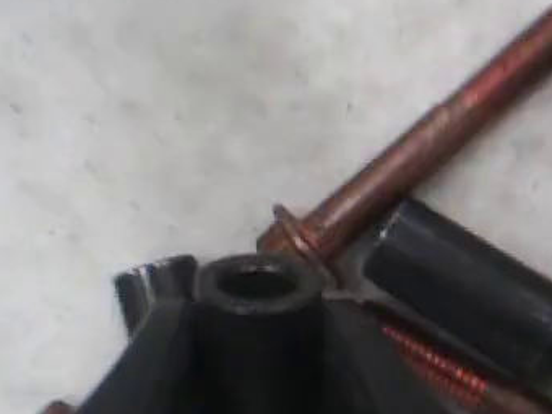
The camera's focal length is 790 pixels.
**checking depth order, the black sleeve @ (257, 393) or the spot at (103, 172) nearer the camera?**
the black sleeve @ (257, 393)

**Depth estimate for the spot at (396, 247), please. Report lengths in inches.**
5.8 inches

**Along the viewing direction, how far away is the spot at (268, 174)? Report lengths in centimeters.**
16.6 centimeters

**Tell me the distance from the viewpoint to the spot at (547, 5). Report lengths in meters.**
0.152 meters

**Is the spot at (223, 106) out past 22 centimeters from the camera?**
no

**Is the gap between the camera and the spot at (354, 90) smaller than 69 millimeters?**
no

